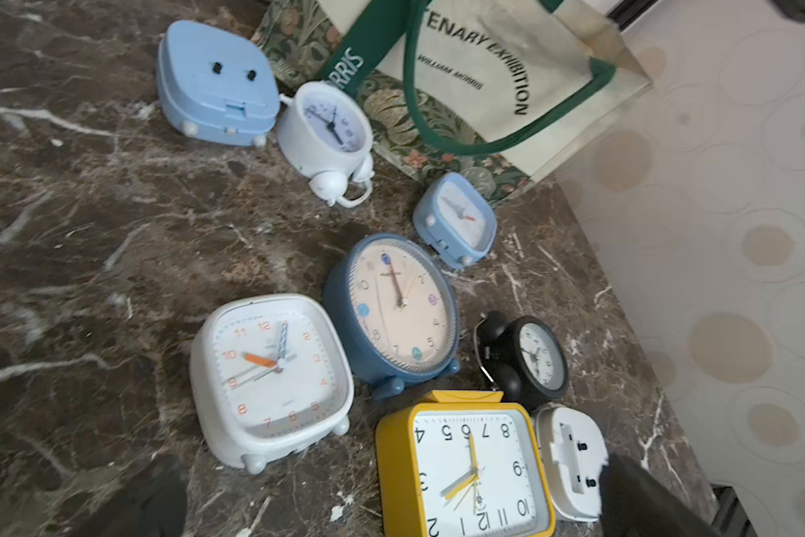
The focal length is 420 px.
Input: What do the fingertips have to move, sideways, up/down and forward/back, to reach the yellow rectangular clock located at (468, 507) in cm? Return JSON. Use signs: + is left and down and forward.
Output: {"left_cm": -5.6, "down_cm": 22.1, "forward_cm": 13.3}
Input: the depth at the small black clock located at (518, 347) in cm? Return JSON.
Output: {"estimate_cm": 41.1}
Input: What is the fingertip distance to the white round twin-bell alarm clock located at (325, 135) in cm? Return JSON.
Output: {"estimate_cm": 34.9}
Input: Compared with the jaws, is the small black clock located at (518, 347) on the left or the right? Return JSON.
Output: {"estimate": "right"}
